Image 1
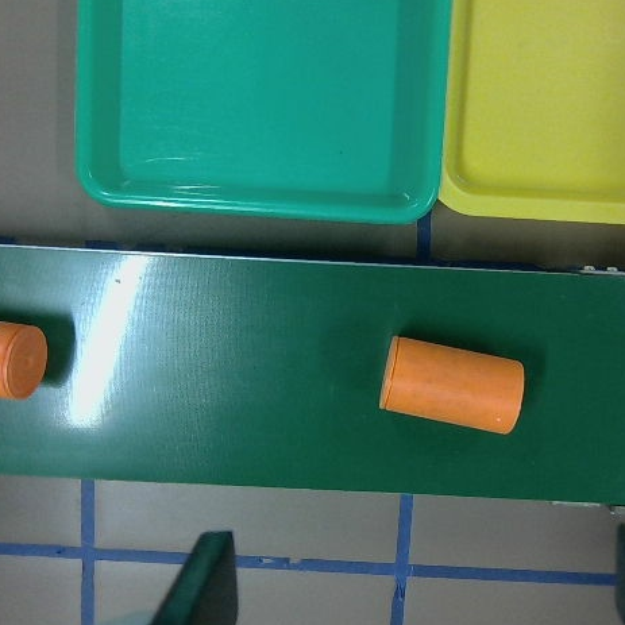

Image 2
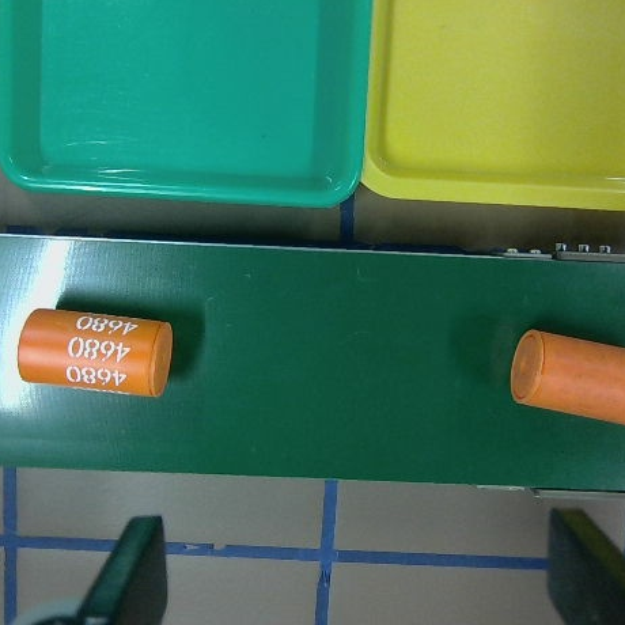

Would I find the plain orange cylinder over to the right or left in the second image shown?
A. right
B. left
A. right
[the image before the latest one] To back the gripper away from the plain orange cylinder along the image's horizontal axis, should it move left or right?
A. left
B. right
A. left
